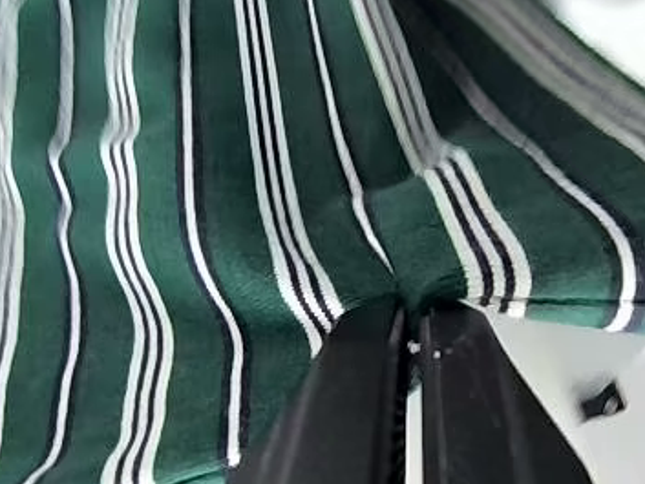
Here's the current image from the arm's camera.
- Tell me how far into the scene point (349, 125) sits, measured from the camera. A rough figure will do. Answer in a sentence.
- Seen from the camera, point (349, 125) lies at a depth of 0.13 metres.
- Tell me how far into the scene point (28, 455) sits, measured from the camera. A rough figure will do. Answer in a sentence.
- Seen from the camera, point (28, 455) lies at a depth of 0.12 metres.
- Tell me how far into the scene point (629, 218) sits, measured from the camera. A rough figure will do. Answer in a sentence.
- Seen from the camera, point (629, 218) lies at a depth of 0.09 metres.
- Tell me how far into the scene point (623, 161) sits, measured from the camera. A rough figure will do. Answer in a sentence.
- Seen from the camera, point (623, 161) lies at a depth of 0.10 metres.
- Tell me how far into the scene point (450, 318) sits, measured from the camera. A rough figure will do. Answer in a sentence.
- Seen from the camera, point (450, 318) lies at a depth of 0.08 metres.
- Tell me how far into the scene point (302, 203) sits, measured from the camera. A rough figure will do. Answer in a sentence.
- Seen from the camera, point (302, 203) lies at a depth of 0.13 metres.
